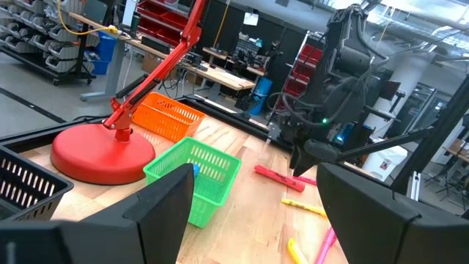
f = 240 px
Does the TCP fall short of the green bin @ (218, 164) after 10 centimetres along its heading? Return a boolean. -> True
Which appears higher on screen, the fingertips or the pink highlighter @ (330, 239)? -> The fingertips
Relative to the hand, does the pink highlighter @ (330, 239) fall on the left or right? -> Right
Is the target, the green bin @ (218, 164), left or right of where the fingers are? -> Left
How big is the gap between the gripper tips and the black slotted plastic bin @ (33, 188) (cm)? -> 26.8 centimetres
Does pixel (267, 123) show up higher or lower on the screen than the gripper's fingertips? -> Higher
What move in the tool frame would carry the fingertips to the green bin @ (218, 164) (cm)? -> Left 4.4 centimetres / down 14.7 centimetres / forward 29.7 centimetres
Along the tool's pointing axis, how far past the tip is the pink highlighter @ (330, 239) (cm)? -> 22.6 centimetres
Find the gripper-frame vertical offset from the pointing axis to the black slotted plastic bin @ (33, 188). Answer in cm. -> Down 8.3 centimetres
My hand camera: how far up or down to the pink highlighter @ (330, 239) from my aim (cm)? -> Down 25.6 centimetres
